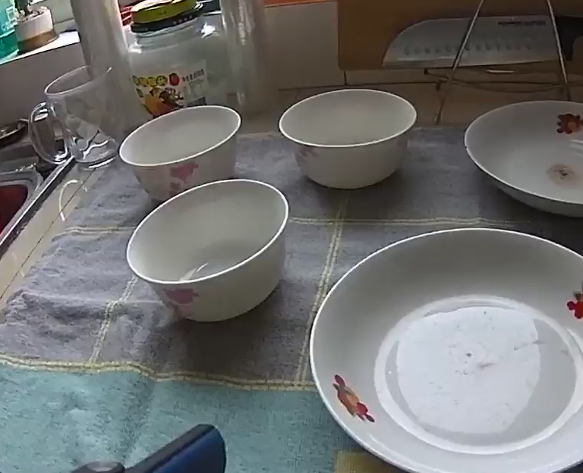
From this vantage point, how far off is the towel at pixel 129,440?
0.302 metres.

What's the distance between the towel at pixel 129,440 and the point at 512,465?
0.209 metres.

Not the pixel distance, the real one: how far is the point at 200,192 from the point at 61,257?
0.153 metres.

i need the depth for the point at 358,60
0.549 metres.

Say the depth of the point at 61,257.
0.465 metres.

Looking at this photo, what's the depth of the point at 144,154?
0.508 metres.

Who's farther from the camera here, the point at 275,111 or the point at 512,465?
The point at 275,111.

How far away does the point at 200,192 sit from the point where this was shot?
0.409 metres.

